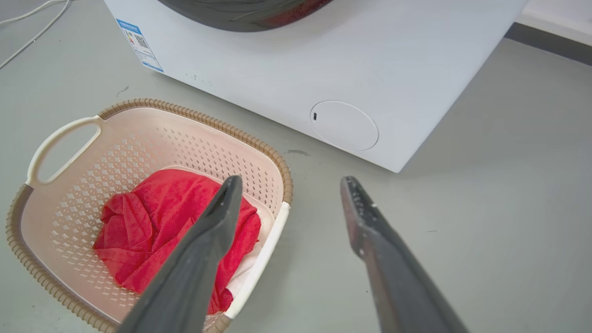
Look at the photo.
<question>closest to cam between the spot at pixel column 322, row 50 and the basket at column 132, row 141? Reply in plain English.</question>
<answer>Between the spot at pixel column 322, row 50 and the basket at column 132, row 141, the one more in the foreground is the spot at pixel column 322, row 50.</answer>
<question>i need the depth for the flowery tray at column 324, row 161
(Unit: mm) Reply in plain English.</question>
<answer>I can't answer that: there isn't a flowery tray in the photo.</answer>
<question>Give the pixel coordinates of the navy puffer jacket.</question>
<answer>I can't answer that: there isn't a navy puffer jacket in the photo.</answer>
